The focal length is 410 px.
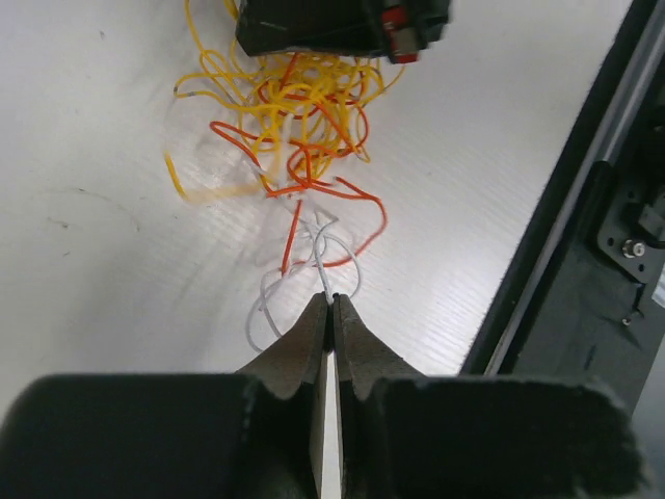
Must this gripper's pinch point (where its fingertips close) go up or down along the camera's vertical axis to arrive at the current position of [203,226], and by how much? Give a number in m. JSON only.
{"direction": "up", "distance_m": 0.032}

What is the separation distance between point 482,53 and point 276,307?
200 mm

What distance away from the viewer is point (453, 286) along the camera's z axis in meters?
0.256

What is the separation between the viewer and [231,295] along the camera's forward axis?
0.672ft

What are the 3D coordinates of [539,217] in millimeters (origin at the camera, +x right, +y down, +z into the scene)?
(142, -26, 282)

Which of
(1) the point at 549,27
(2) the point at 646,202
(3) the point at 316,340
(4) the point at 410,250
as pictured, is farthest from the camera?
(2) the point at 646,202

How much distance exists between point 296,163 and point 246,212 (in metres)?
0.037

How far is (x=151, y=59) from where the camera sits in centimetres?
18.5

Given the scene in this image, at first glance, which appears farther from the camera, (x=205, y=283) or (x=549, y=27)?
(x=549, y=27)

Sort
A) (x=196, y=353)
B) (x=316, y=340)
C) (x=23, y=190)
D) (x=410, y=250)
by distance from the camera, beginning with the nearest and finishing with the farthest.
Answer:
(x=316, y=340), (x=23, y=190), (x=196, y=353), (x=410, y=250)

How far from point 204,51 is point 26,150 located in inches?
3.50

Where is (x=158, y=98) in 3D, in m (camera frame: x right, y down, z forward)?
(-0.082, -0.073, 0.187)

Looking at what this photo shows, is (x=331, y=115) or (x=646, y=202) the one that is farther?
(x=646, y=202)

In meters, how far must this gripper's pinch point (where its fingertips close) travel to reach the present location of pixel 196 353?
0.090

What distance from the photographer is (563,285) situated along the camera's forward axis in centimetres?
28.8

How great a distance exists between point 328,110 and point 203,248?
95 mm

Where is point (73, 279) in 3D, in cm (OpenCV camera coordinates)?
(-11.6, 1.0, 17.9)

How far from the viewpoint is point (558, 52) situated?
276 mm

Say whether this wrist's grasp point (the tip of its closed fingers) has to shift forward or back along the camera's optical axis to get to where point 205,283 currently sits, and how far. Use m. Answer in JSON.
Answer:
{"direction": "forward", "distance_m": 0.050}

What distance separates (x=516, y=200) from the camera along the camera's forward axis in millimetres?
271

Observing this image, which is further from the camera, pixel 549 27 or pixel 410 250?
pixel 549 27

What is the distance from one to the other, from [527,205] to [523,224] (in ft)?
0.043

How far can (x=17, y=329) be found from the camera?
0.566 ft

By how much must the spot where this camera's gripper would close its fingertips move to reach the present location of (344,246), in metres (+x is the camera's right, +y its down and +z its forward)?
(0.007, -0.022, 0.077)

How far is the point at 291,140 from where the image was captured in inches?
8.28

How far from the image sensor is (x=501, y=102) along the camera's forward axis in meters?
0.261

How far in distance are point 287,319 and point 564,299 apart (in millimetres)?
202
